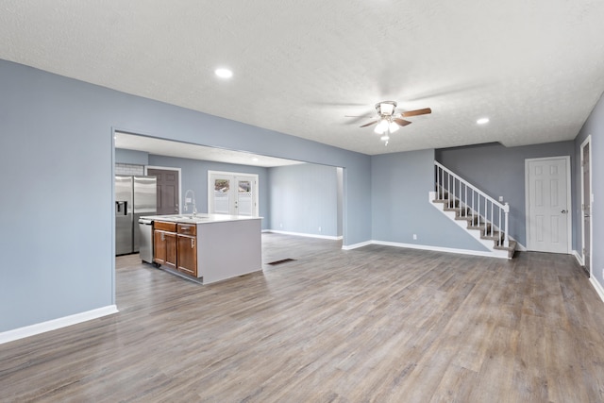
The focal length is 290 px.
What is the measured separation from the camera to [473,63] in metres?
2.69

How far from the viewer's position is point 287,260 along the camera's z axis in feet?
19.4

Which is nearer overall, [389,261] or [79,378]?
[79,378]

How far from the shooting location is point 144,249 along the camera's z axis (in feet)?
18.6

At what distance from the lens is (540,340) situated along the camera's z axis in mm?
2561

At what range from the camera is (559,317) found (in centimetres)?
303

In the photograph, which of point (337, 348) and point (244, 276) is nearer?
point (337, 348)

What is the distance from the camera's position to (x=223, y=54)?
98.7 inches

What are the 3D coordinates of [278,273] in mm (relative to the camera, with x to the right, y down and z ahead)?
(-393, 1220, 4941)

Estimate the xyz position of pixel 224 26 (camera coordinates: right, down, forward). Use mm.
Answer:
(-566, -1269, 2111)

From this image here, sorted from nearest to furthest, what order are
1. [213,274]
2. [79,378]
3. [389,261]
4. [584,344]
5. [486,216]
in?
1. [79,378]
2. [584,344]
3. [213,274]
4. [389,261]
5. [486,216]

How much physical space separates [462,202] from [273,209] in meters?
6.18

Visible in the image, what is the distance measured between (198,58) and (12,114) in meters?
1.79

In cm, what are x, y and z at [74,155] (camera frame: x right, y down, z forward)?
(-235, -48, 299)

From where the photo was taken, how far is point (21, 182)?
268 centimetres

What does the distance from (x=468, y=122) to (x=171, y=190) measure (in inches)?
297

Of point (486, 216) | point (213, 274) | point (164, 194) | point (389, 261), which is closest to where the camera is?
point (213, 274)

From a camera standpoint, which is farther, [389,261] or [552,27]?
[389,261]

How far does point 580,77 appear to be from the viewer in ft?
9.79

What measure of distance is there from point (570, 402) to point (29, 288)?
4306 mm

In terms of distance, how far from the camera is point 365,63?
8.82 feet

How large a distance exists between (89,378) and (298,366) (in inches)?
58.7

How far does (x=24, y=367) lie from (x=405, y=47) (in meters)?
3.90
